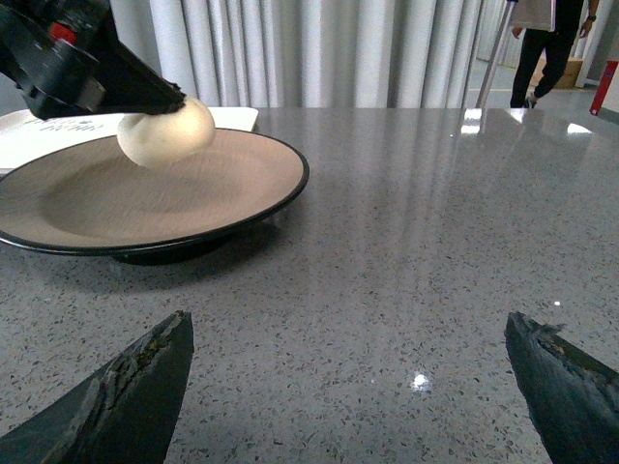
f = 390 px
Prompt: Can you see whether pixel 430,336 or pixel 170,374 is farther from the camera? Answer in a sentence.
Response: Of pixel 430,336 and pixel 170,374, the camera is farther from pixel 430,336.

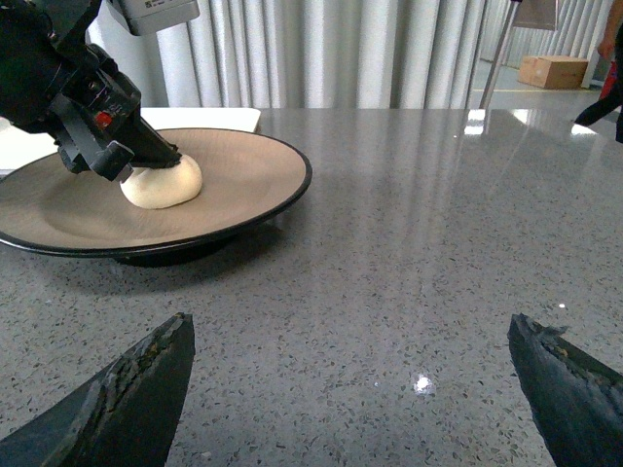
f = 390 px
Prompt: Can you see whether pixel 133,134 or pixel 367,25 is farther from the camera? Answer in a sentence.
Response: Of pixel 133,134 and pixel 367,25, the camera is farther from pixel 367,25.

